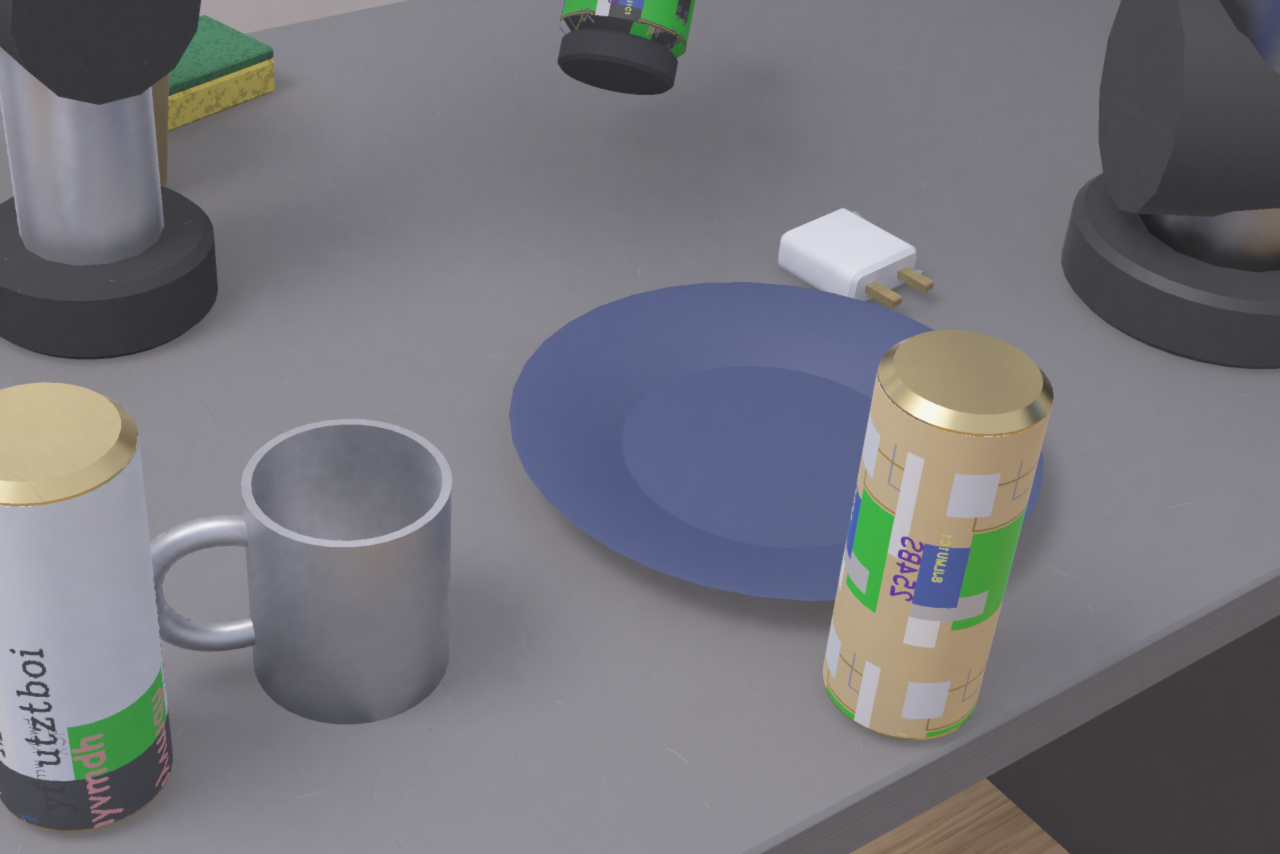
> What distance is the mug @ (330, 596) from the camera at? Round it.
~56cm.
> depth from camera for the charger @ (851, 258)
Round it.
~82cm.
> The surface at (182, 223) or the surface at (941, 589), farther from camera?
The surface at (182, 223).
